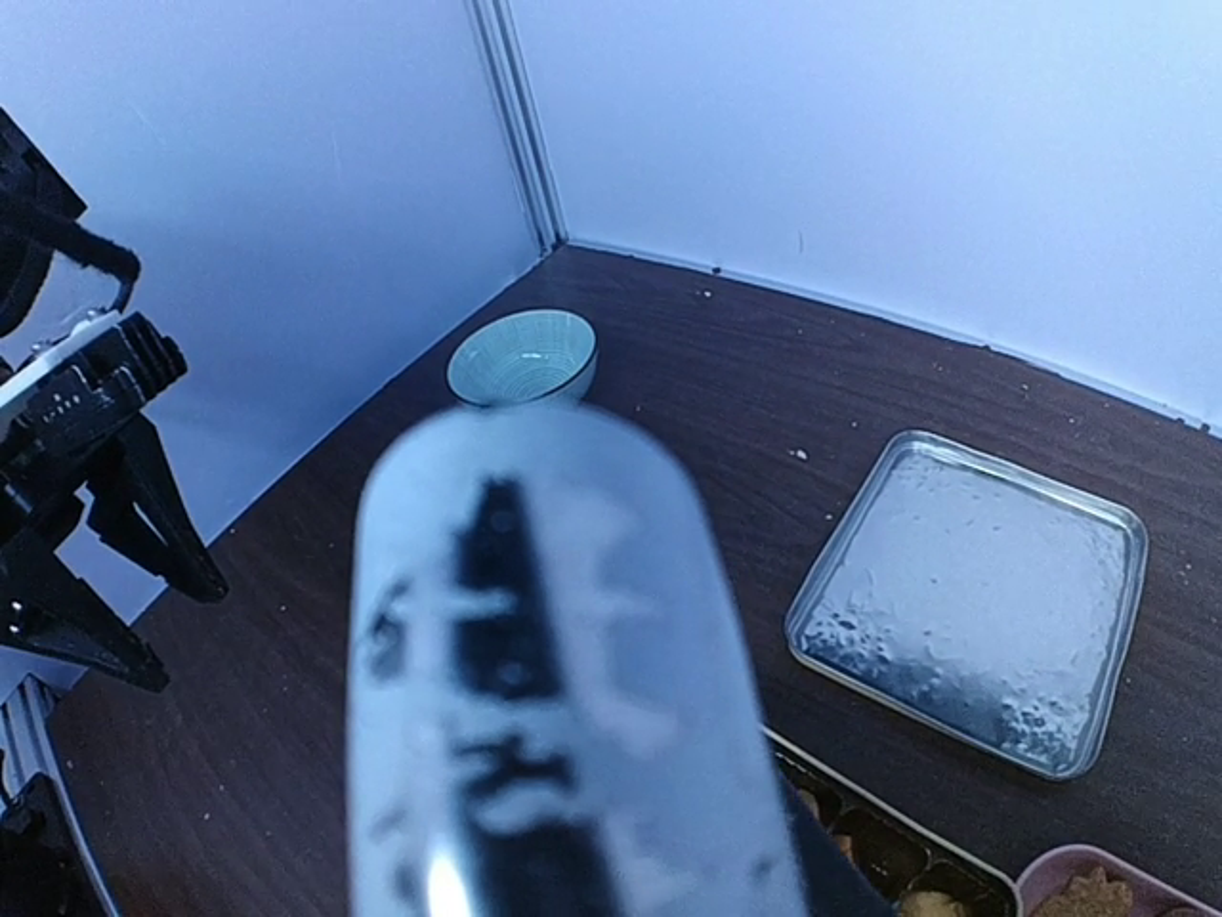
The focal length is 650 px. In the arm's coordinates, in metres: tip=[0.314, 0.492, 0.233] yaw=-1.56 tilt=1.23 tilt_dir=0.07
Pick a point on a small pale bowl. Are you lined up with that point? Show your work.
Small pale bowl: pixel (537, 354)
Where the gripper would land if lowered vertically: below the image
Gap right in the image ≈ -0.098 m
Gap up in the image ≈ 0.384 m
Image right, in the arm's axes = (cos(yaw), sin(yaw)) = (cos(-1.56), sin(-1.56)) = (0.011, -1.000)
Image up, in the arm's axes = (-sin(yaw), cos(yaw)) = (1.000, 0.011)
Move = gap right · image right + gap up · image up = -0.098 · (0.011, -1.000) + 0.384 · (1.000, 0.011) = (0.383, 0.102) m
Goal = tip + move = (0.314, 0.492) + (0.383, 0.102) = (0.697, 0.594) m
Length of the move = √(0.383² + 0.102²) = 0.396 m
Lined up (within 0.02 m)? 0.396 ≥ 0.02, so no
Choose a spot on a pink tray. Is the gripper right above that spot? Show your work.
Pink tray: pixel (1051, 874)
Where the gripper would land if lowered vertically: below the image
Gap right in the image ≈ 0.156 m
Gap up in the image ≈ -0.011 m, after correcting for the viewing angle (in raw pixels, the point is above the landing spot)
Image right, in the arm's axes = (cos(yaw), sin(yaw)) = (cos(-1.56), sin(-1.56)) = (0.011, -1.000)
Image up, in the arm's axes = (-sin(yaw), cos(yaw)) = (1.000, 0.011)
Move = gap right · image right + gap up · image up = 0.156 · (0.011, -1.000) + (-0.011) · (1.000, 0.011) = (-0.009, -0.156) m
Goal = tip + move = (0.314, 0.492) + (-0.009, -0.156) = (0.305, 0.336) m
Length of the move = √((-0.009)² + (-0.156)²) = 0.156 m
Lined up (within 0.02 m)? 0.156 ≥ 0.02, so no
